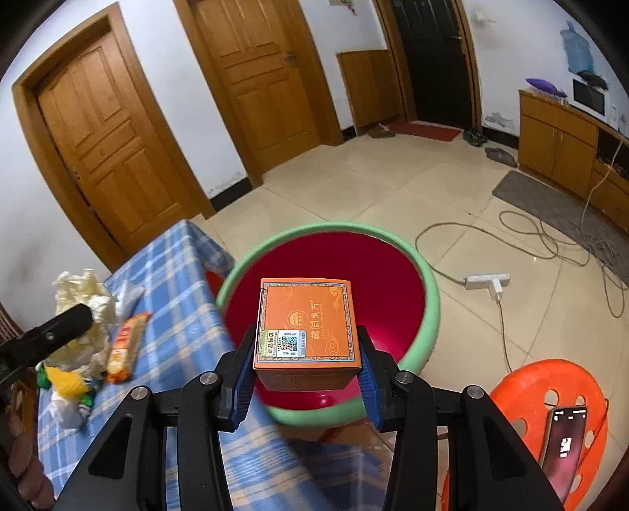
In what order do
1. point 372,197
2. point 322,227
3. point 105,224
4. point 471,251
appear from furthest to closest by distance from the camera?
point 105,224, point 372,197, point 471,251, point 322,227

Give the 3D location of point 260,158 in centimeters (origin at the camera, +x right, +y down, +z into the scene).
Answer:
(-42.4, -96.5, 194.2)

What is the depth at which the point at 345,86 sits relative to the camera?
1750mm

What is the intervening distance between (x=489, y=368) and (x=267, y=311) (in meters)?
0.75

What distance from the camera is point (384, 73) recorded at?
1789 mm

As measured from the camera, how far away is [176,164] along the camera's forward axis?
1.44m

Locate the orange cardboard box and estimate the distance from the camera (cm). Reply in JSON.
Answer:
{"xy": [307, 326], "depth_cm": 9.9}

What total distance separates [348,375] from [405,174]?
1.57 meters

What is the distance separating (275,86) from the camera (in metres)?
1.64

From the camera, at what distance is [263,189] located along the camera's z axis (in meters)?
1.79

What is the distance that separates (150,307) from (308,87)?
2246mm

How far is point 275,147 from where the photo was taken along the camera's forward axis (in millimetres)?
1967

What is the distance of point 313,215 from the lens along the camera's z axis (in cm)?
134.0

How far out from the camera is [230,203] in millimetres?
1805

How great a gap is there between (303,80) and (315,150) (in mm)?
715

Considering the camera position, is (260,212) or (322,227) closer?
(322,227)

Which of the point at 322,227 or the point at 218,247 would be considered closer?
the point at 322,227

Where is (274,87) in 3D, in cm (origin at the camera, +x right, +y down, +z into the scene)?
(-29.8, -155.6, 164.3)
